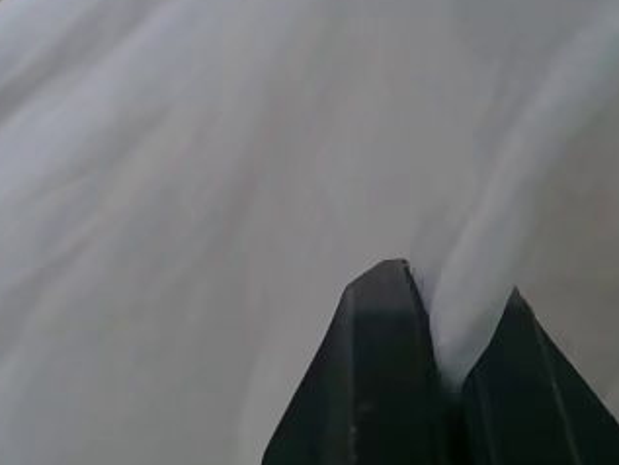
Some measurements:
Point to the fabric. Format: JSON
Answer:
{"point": [311, 100]}
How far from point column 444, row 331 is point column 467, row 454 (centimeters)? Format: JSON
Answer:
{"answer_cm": 1.2}
